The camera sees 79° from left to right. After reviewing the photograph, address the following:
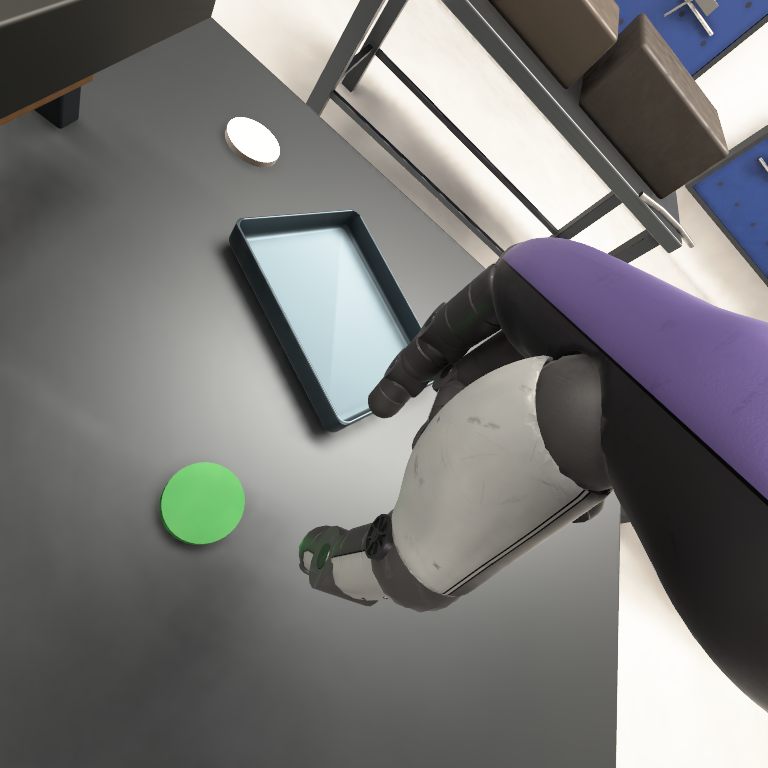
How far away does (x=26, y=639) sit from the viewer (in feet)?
0.886

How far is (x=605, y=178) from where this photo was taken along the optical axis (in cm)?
147.4

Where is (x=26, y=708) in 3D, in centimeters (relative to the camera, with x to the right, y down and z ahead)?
(-20.2, 18.3, 26.0)

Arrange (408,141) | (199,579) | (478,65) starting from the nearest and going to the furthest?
(199,579), (408,141), (478,65)

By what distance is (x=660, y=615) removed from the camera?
189.9cm

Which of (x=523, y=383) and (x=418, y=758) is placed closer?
(x=523, y=383)

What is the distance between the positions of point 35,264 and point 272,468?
0.779 ft

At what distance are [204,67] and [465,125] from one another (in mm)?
2372

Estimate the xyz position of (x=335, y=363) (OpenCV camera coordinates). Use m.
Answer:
(-0.049, -0.021, 0.468)

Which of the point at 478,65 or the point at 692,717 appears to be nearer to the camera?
the point at 692,717

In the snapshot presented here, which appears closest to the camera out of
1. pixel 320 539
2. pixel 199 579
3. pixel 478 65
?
pixel 320 539

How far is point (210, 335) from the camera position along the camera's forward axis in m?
0.406

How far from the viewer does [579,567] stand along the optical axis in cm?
56.8

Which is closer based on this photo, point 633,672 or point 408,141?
point 633,672

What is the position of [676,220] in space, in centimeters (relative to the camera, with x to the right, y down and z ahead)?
(97.0, -54.2, 153.0)

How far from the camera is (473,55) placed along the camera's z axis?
296.8cm

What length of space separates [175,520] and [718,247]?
14.243 ft

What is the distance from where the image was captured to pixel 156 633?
0.306m

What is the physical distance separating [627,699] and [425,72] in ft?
9.835

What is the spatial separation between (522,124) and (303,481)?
3.298 m

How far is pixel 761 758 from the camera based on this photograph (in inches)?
75.93

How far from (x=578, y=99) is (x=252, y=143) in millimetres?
1416

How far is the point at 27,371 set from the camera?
31.9 cm
